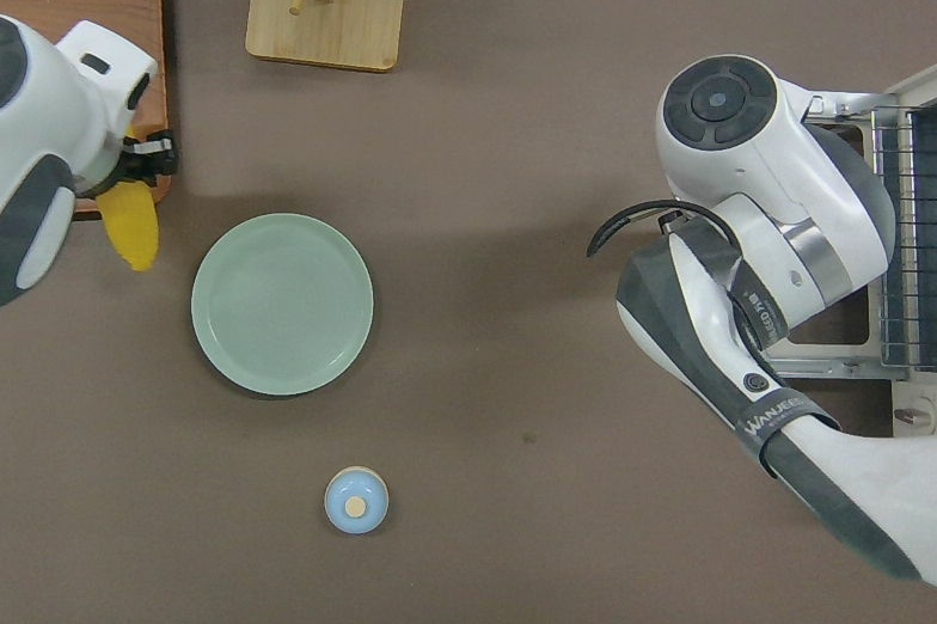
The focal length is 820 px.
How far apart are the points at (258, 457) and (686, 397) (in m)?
0.44
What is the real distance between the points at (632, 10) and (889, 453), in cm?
58.3
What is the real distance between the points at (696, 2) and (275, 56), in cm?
45.5
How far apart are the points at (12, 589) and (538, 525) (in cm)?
52.9
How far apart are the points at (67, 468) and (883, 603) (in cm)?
83.3
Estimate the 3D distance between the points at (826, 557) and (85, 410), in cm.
76.6
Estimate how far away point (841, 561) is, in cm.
82.5
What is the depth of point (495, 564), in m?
0.82
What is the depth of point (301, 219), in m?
0.85
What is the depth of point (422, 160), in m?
0.86
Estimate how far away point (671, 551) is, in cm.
82.5
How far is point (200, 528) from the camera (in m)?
0.83
